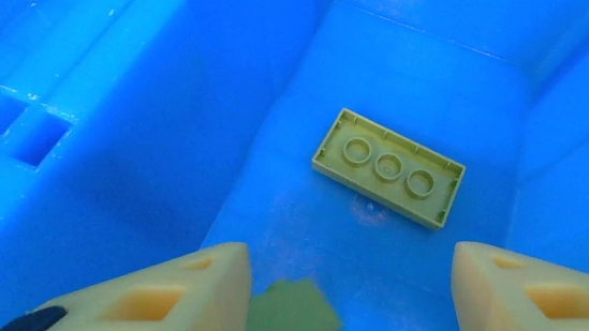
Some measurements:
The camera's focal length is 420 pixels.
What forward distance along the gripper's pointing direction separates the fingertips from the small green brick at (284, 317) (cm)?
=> About 4.0 cm.
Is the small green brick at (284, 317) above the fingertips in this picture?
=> No.
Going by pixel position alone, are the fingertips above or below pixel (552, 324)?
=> Above.
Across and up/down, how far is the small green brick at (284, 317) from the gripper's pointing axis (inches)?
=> 1.0 in left and 2.8 in down.
